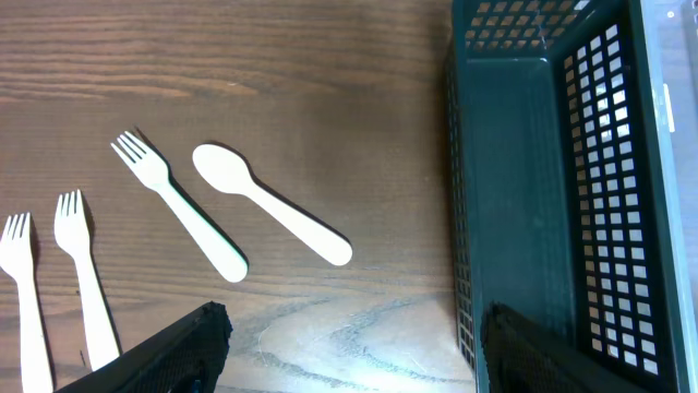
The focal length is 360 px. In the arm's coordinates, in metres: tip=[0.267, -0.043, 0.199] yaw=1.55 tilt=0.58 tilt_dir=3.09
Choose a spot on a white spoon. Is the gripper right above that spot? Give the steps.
White spoon: at (221, 165)
Going straight down, the gripper lands at: (344, 267)
Offset right in the picture ≈ -0.109 m
Offset up in the picture ≈ 0.087 m
Picture right, in the arm's axes = (cos(yaw), sin(yaw)) = (cos(1.55), sin(1.55)) = (0.021, 1.000)
Picture up, in the arm's axes = (-sin(yaw), cos(yaw)) = (-1.000, 0.021)
Move = offset right × picture right + offset up × picture up = -0.109 × (0.021, 1.000) + 0.087 × (-1.000, 0.021) = (-0.089, -0.107) m
Goal = tip + move = (0.267, -0.043) + (-0.089, -0.107) = (0.178, -0.150) m
Distance to move = √((-0.089)² + (-0.107)²) = 0.139 m
Lined up (within 0.02 m)? 0.139 ≥ 0.02, so no
